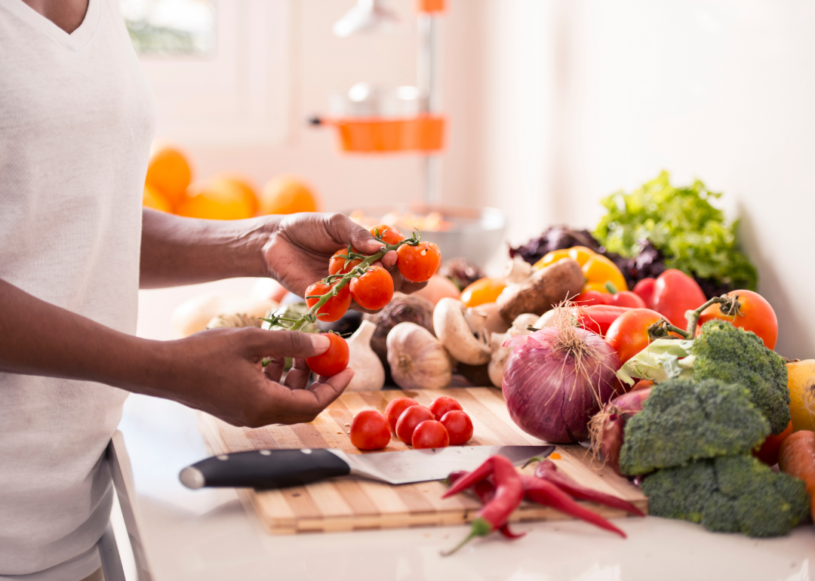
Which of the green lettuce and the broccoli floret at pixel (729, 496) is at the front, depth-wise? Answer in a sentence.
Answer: Pretty sure it's the broccoli floret.
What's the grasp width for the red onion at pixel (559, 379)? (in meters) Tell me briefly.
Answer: About 0.095 m.
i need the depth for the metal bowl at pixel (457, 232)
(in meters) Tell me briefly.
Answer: Roughly 1.451 m from the viewpoint.
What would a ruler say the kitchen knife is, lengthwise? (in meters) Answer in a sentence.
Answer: I'd say 0.290 m.
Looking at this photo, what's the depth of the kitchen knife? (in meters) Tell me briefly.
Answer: Around 0.865 m.
